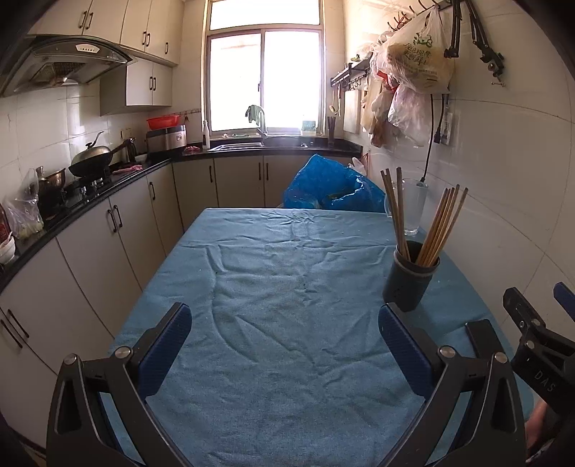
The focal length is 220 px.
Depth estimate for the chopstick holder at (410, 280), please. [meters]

0.303 meters

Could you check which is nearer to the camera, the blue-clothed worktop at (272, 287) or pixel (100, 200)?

the blue-clothed worktop at (272, 287)

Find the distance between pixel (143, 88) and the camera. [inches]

46.2 inches

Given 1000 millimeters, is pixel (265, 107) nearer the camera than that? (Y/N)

N

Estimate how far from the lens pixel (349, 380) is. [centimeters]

23.4 centimeters

